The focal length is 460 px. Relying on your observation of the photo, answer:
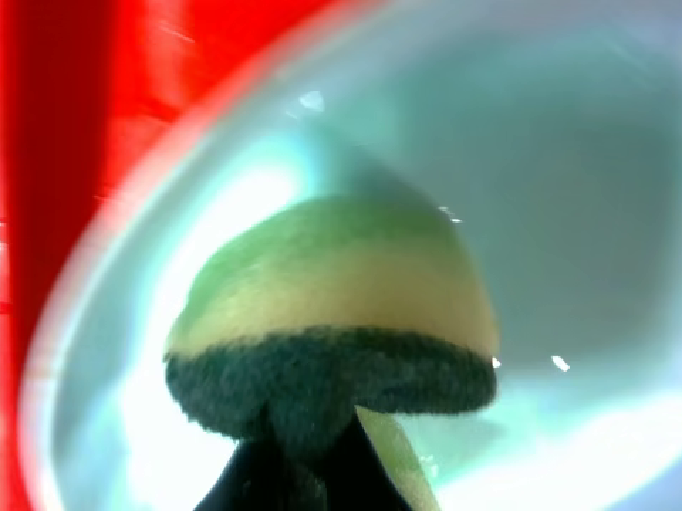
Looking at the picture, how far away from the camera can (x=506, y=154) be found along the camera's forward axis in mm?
84

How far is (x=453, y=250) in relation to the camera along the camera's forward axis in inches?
3.67

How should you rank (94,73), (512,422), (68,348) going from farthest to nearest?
(512,422), (68,348), (94,73)

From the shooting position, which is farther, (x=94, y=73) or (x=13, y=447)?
(x=13, y=447)

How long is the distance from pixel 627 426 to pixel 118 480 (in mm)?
127

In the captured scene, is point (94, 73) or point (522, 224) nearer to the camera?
point (94, 73)

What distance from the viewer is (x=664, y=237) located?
0.322ft

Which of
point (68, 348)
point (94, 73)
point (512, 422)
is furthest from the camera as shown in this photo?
point (512, 422)

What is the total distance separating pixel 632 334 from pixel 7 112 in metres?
0.131

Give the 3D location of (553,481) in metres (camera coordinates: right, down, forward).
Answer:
(0.057, 0.062, 0.128)

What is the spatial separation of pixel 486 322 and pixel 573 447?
0.050 metres

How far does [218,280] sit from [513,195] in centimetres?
5.8

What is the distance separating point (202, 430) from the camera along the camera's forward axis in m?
0.099

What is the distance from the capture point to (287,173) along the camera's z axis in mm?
83

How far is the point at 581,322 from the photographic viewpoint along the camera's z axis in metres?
0.107

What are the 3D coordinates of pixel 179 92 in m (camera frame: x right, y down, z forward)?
(-0.025, -0.026, 0.071)

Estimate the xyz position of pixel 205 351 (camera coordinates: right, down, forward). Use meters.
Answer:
(-0.028, 0.019, 0.092)

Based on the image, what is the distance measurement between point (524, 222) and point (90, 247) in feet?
0.267

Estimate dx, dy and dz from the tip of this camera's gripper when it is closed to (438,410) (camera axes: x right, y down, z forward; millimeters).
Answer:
(30, 2, 13)

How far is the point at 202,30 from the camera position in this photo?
6.7 cm

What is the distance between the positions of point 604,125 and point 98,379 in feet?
0.357

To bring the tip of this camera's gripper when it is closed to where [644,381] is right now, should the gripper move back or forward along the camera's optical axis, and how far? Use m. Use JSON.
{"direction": "forward", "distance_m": 0.021}

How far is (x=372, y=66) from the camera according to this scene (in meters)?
0.076

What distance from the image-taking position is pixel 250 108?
75mm

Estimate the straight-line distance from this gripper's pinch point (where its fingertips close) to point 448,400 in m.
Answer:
0.034

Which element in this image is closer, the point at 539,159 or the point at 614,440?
the point at 539,159

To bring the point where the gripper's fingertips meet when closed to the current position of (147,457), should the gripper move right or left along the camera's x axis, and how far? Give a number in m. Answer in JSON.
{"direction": "left", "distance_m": 0.037}
